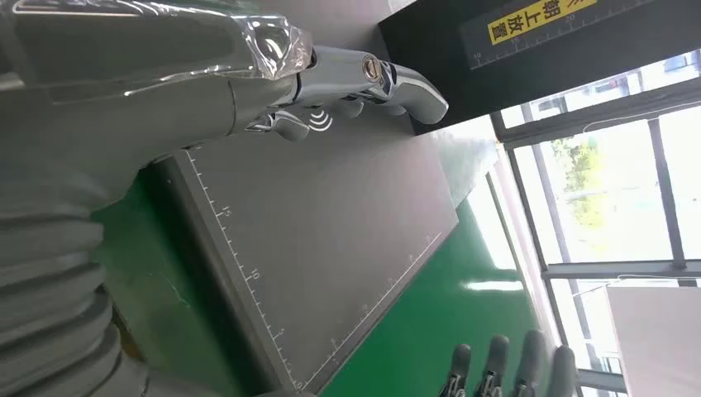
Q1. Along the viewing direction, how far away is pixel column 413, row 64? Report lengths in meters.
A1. Approximately 0.402 m.

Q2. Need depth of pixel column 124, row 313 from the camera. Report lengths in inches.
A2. Depth: 8.1 in.

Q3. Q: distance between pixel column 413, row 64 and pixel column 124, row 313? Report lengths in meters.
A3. They're about 0.358 m apart.

